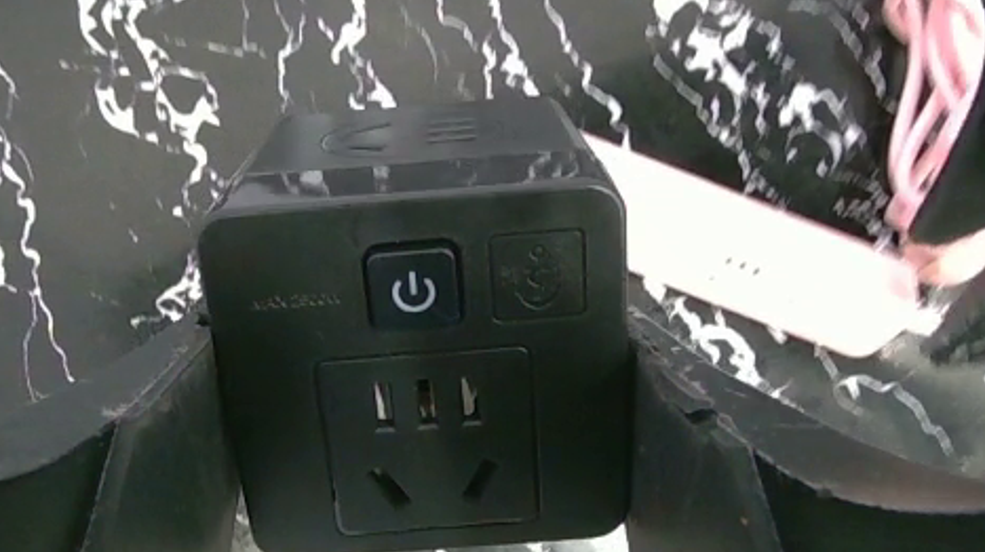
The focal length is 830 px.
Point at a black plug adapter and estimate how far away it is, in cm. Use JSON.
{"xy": [412, 268], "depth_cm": 11.4}
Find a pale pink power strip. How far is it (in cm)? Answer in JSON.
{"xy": [703, 241], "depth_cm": 35.6}
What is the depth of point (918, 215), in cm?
33.0
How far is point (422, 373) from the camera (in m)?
0.118
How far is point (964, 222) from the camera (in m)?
0.324
